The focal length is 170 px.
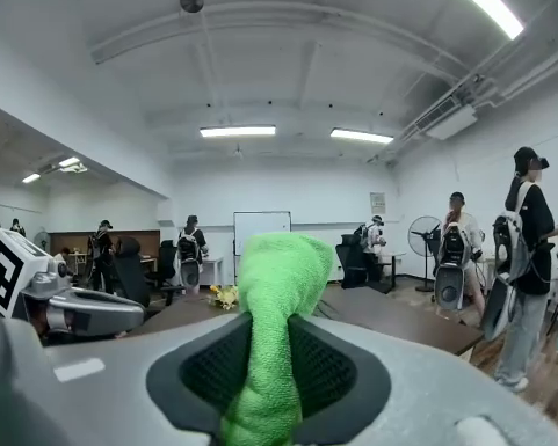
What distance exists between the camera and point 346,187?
3.973 meters

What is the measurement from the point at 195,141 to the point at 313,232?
3212 millimetres

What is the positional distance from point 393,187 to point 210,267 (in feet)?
16.070

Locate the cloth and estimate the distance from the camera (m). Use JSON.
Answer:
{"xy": [273, 343], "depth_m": 0.091}

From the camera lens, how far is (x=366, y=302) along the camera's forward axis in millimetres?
775

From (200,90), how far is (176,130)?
1.020 metres

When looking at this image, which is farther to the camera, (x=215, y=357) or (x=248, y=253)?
(x=248, y=253)

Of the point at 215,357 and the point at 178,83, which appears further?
the point at 178,83

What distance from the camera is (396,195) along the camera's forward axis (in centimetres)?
409.1

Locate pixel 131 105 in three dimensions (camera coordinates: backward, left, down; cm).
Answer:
(-199.1, 234.9, -192.0)

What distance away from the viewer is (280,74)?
2100 millimetres

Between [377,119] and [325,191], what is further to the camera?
[325,191]

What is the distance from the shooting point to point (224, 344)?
0.069 m

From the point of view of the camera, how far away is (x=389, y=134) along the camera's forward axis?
8.562ft

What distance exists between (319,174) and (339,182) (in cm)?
50.7

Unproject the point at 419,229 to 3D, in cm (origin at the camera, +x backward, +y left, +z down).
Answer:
(-284.9, -267.7, 11.8)

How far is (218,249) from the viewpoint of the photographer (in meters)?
3.637

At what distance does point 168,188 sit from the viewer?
135.05 inches
